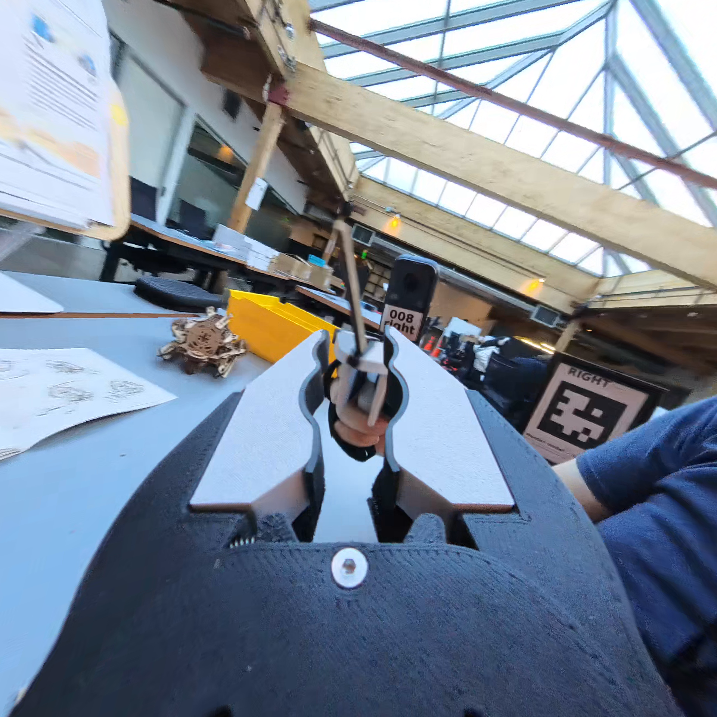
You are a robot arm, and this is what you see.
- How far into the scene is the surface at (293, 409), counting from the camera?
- Around 8.8 cm.
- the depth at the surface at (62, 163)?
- Around 37.7 cm.
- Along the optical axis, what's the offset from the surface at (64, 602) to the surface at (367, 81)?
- Around 480.3 cm.
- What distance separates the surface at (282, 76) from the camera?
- Around 406.7 cm.
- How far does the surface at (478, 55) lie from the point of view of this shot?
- Around 421.7 cm.
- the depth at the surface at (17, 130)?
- Around 33.4 cm.
